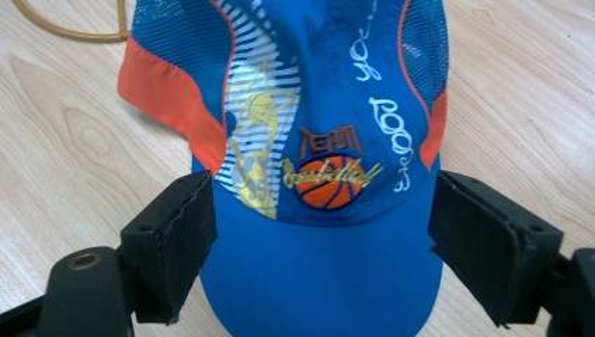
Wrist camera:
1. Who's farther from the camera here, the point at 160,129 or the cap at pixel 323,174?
the point at 160,129
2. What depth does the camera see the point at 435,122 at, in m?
0.168m
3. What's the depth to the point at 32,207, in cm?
17.8cm
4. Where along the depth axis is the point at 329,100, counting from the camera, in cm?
12.5cm
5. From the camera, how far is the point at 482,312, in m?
0.177m
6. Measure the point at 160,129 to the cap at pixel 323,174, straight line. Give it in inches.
5.0in
